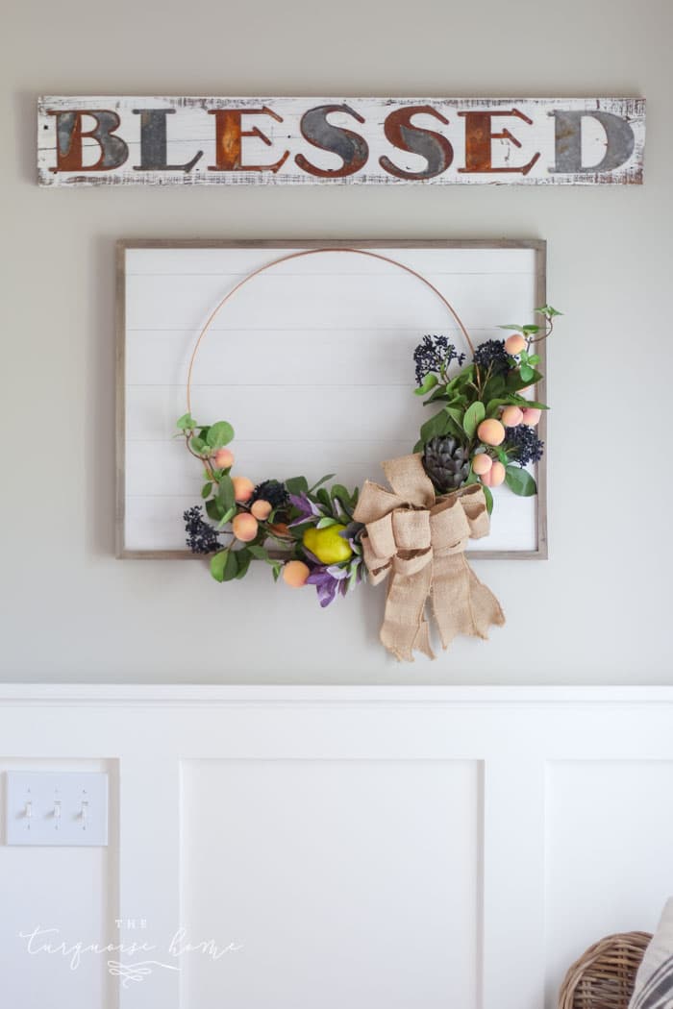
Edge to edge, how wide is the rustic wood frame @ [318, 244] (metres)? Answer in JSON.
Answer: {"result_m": 0.67}
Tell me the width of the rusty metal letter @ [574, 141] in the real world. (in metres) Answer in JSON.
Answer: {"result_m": 0.13}
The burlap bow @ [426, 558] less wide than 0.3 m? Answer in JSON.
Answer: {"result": true}
